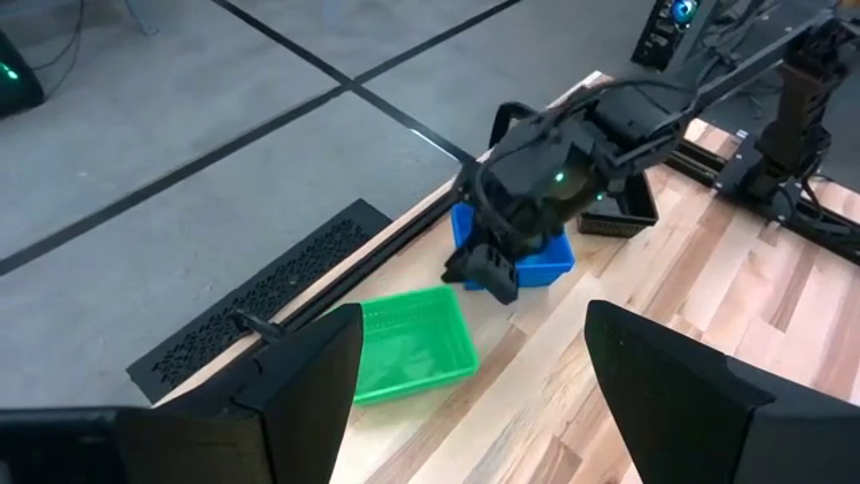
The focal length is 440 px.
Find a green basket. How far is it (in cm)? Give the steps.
Position in the image: (419, 355)
Opposite edges: (395, 297), (418, 392)
Apparent size = √((418 − 395)² + (392 − 297)²) = 98 px
True size ≈ 12.2 cm
Depth = focal length × true size / apparent size = 440 × 12.2 / 98 = 54.8 cm
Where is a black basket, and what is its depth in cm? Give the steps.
Position in the image: (622, 217)
Opposite edges: (582, 233), (652, 196)
Apparent size = √((652 − 582)² + (233 − 196)²) = 79 px
True size ≈ 12.3 cm
Depth = focal length × true size / apparent size = 440 × 12.3 / 79 = 68.5 cm
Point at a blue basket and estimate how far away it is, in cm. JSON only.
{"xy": [547, 264], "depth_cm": 56.9}
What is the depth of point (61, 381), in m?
1.345
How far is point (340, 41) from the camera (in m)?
2.693
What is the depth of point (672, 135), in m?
0.379
